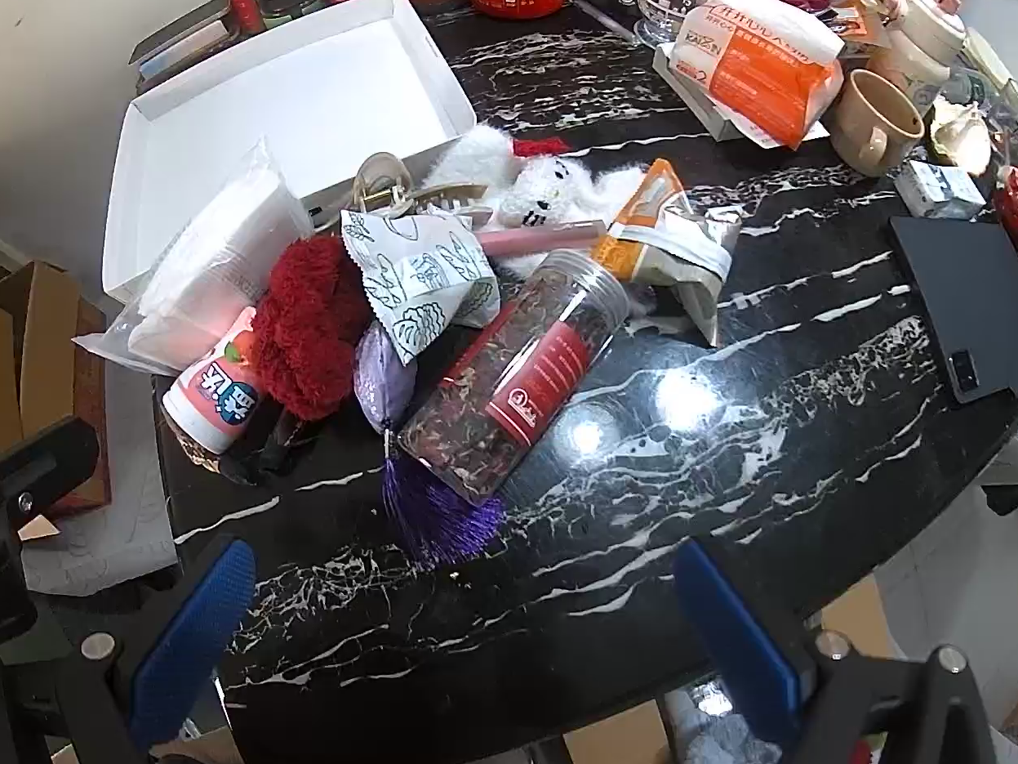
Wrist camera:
Q1. Camera distance of the red label located at (548, 373) in meters? Digits only.
A1. 0.248

Q2. In this picture, how far from the camera is the snack bag located at (761, 55) in meters? Digits only.
A2. 0.274

Q3. Compute the real length of the red label located at (548, 373). In meters, please. Digits only.
A3. 0.062

Q4. distance the snack bag located at (761, 55) and the red label located at (548, 373)
In meters, please. Digits only.
A4. 0.315

